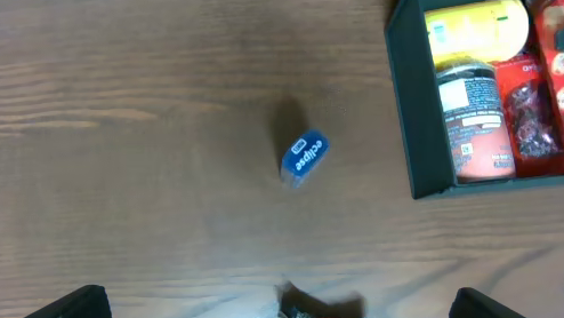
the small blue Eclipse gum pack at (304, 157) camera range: 28.7cm
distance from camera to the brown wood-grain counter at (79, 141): 36.7cm
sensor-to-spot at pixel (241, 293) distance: 33.8cm
